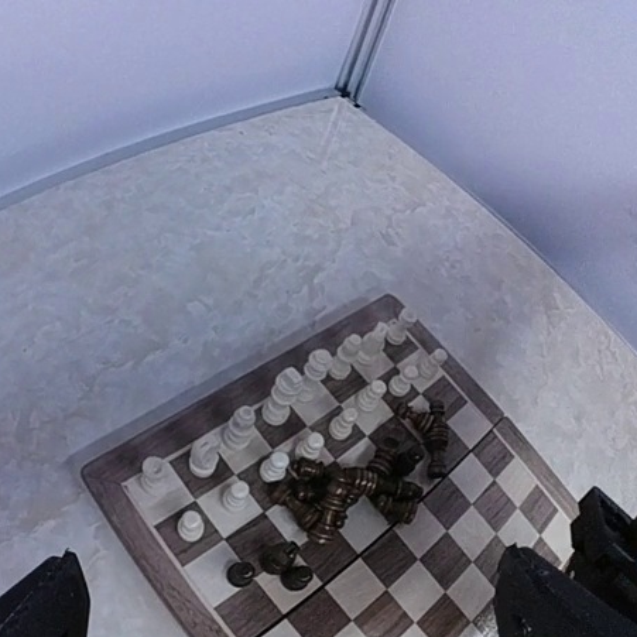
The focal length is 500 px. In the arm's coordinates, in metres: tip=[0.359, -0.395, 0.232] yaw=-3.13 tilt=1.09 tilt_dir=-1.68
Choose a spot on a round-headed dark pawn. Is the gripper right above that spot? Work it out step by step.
Round-headed dark pawn: pixel (278, 557)
Going straight down, the gripper lands at: (208, 626)
Offset right in the picture: about 0.034 m
Offset up in the picture: about 0.039 m
Picture right, in the arm's axes = (cos(yaw), sin(yaw)) = (cos(-3.13), sin(-3.13)) = (-1.000, -0.012)
Picture up, in the arm's axes = (-sin(yaw), cos(yaw)) = (0.012, -1.000)
Move = offset right * picture right + offset up * picture up = 0.034 * (-1.000, -0.012) + 0.039 * (0.012, -1.000) = (-0.034, -0.039) m
New position = tip + move = (0.359, -0.395) + (-0.034, -0.039) = (0.325, -0.434) m
Length of the move = sqrt((-0.034)^2 + (-0.039)^2) = 0.052 m
Lined up (within 0.02 m)? 0.052 >= 0.02, so no
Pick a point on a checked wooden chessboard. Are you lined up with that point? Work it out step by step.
Checked wooden chessboard: pixel (396, 603)
Going straight down, the gripper lands at: (208, 626)
Offset right in the picture: about 0.116 m
Offset up in the picture: about 0.013 m
Picture right, in the arm's axes = (cos(yaw), sin(yaw)) = (cos(-3.13), sin(-3.13)) = (-1.000, -0.012)
Picture up, in the arm's axes = (-sin(yaw), cos(yaw)) = (0.012, -1.000)
Move = offset right * picture right + offset up * picture up = 0.116 * (-1.000, -0.012) + 0.013 * (0.012, -1.000) = (-0.116, -0.014) m
New position = tip + move = (0.359, -0.395) + (-0.116, -0.014) = (0.243, -0.409) m
Length of the move = sqrt((-0.116)^2 + (-0.014)^2) = 0.117 m
Lined up (within 0.02 m)? 0.117 >= 0.02, so no
